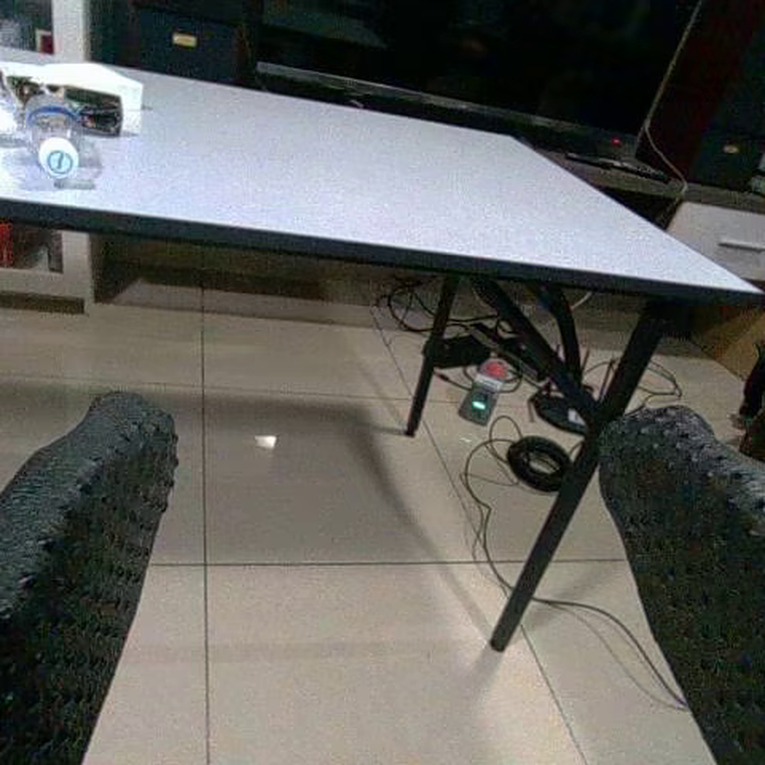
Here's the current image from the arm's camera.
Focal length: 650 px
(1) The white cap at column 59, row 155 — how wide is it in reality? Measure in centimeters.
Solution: 3.2 cm
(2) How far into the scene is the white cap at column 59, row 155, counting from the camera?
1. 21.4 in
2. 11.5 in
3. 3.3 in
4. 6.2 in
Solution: 1
